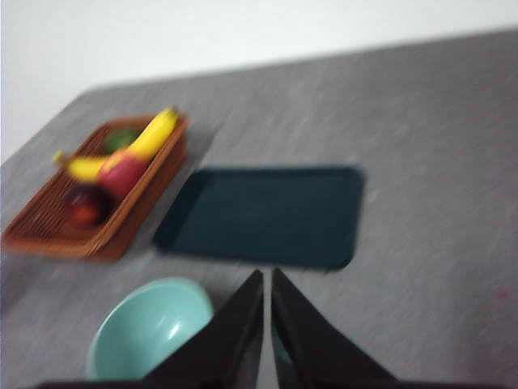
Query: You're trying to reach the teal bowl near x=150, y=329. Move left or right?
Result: left
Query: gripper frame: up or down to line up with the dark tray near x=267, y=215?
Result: down
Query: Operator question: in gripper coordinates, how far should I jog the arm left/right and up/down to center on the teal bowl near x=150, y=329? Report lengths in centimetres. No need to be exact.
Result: left: 12 cm, down: 20 cm
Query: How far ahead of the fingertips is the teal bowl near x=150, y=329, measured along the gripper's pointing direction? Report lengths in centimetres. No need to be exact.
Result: 20 cm
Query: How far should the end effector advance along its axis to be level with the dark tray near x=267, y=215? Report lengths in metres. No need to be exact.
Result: 0.32 m
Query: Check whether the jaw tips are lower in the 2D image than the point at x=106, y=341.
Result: no
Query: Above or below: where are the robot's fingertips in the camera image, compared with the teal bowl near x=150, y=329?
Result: above
